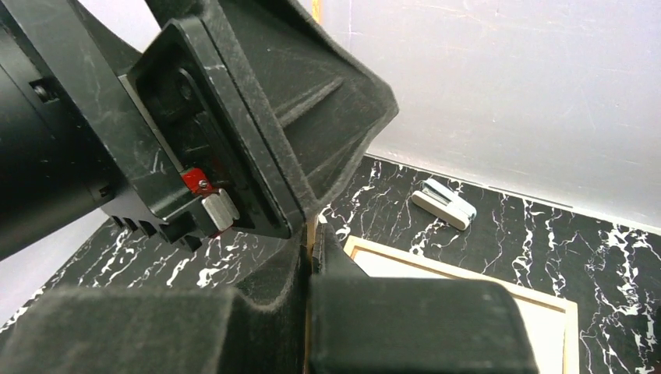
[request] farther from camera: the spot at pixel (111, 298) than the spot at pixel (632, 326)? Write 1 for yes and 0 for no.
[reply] 0
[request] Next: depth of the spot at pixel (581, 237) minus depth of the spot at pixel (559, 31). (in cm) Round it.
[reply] 13 cm
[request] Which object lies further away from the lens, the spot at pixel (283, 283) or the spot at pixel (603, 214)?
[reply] The spot at pixel (603, 214)
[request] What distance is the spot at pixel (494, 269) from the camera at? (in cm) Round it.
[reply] 52 cm
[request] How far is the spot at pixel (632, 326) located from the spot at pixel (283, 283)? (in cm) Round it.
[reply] 59 cm
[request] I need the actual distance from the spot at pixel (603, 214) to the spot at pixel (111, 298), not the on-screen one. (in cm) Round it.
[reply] 72 cm
